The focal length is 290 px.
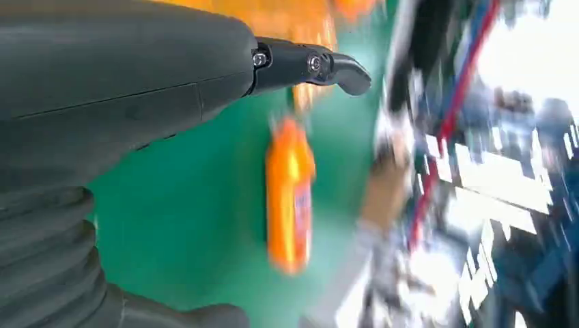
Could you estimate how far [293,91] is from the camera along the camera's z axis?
17.48 inches

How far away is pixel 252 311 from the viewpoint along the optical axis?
0.59 m

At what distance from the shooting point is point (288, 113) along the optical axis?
45.4 centimetres

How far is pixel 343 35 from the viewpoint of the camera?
1.649ft

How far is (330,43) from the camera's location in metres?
0.47

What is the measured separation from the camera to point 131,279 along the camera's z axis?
30.6cm
